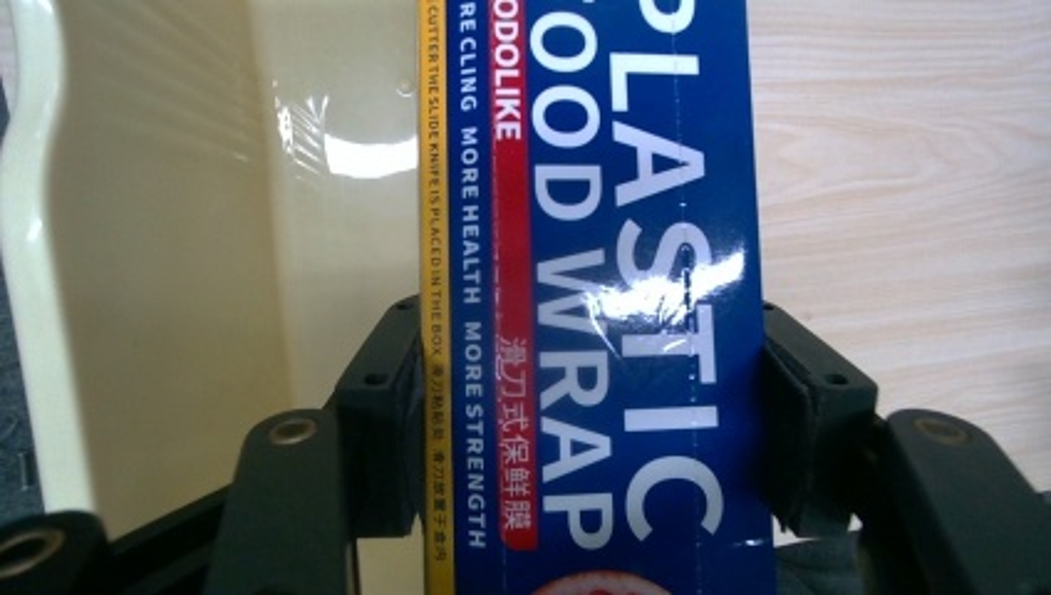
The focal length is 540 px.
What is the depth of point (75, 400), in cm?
12.3
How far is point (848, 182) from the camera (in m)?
0.32
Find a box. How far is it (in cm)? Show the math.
Pixel: (593, 296)
Opposite edges: (422, 299), (759, 293)
Span in pixels = sqrt((759 - 422)^2 + (299 - 293)^2) = 337 px
Physical span ≈ 5.3 cm
Distance from the camera = focal length * physical span / span in pixels = 540 * 5.3 / 337 = 8.5 cm
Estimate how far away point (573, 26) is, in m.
0.09
